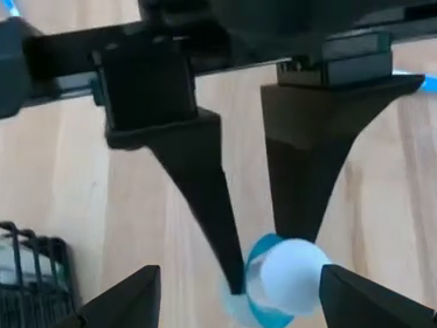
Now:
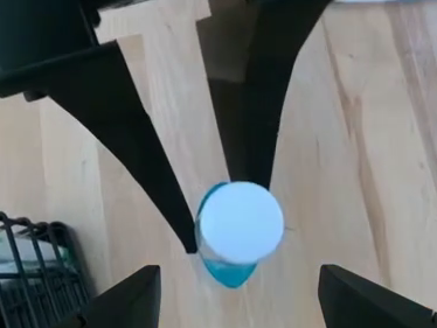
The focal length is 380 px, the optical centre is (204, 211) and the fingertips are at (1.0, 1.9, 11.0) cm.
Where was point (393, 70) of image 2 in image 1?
[394, 151]
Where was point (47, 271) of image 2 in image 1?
[42, 285]
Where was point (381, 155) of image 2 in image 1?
[374, 228]
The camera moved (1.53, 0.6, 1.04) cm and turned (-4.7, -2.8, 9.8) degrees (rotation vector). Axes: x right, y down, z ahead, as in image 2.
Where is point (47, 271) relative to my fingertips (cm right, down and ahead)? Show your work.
Match in image 1: (42, 285)
Lens distortion: small
Corrected for the turn = (42, 285) rotated by (4.7, 2.8, -9.8) degrees = (77, 276)
Parallax in x = 77 - 47 = 30 px
Pixels from centre = 77 - 204 = -127 px
Depth = (focal length * move right - pixels from centre * move ahead) / parallax = (380 * 1.53 - (-127) * 1.04) / 30 = (581.4 - (-132.08)) / 30 = 713.48 / 30 = 23.8 cm
Right of the camera = (x - centre x) * depth / focal length = (47 - 204) * 23.8 / 380 = -9.8 cm
Down from the camera = (y - centre y) * depth / focal length = (271 - 211) * 23.8 / 380 = 3.8 cm
From the fingertips = (right, down, depth) - fingertips = (-9.8, 3.8, 23.8) - (1.0, 1.9, 11.0) = (-10.8, 1.9, 12.8) cm
Between the fingers? no
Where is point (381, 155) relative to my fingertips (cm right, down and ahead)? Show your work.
Match in image 1: (374, 228)
Lens distortion: small
Corrected for the turn = (374, 228) rotated by (4.7, 2.8, -9.8) degrees = (395, 165)
Parallax in x = 395 - 381 = 14 px
Pixels from centre = 395 - 204 = 191 px
Depth = (focal length * move right - pixels from centre * move ahead) / parallax = (380 * 1.53 - 191 * 1.04) / 14 = (581.4 - 198.64) / 14 = 382.76 / 14 = 27.3 cm
Right of the camera: about 12.9 cm
Down from the camera: about -4.0 cm
From the fingertips = (right, down, depth) - fingertips = (12.9, -4.0, 27.3) - (1.0, 1.9, 11.0) = (11.9, -5.9, 16.3) cm
Between the fingers? no
